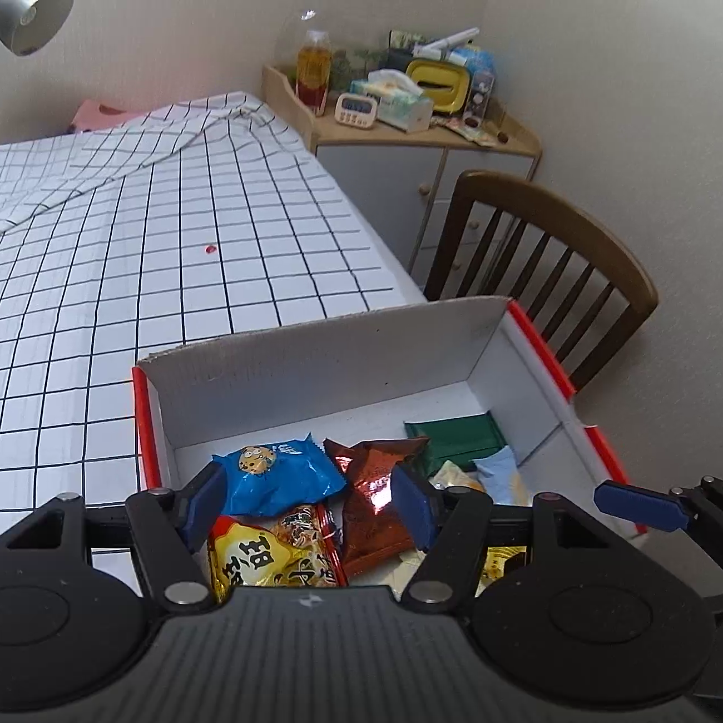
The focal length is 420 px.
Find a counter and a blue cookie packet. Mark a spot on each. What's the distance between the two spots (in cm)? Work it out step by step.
Counter: at (92, 312), depth ≈ 39.7 cm
Blue cookie packet: at (276, 471), depth ≈ 26.8 cm
Difference across the image ≈ 24.5 cm
Depth difference = 39.7 - 26.8 = 12.9 cm
Distance = sqrt(difference across the image^2 + depth difference^2) = sqrt(24.5^2 + 12.9^2) = 27.7 cm
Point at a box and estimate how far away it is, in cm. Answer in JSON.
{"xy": [331, 356], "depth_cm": 28.8}
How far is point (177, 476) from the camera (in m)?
0.29
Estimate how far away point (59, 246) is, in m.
0.46
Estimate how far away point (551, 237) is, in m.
0.72
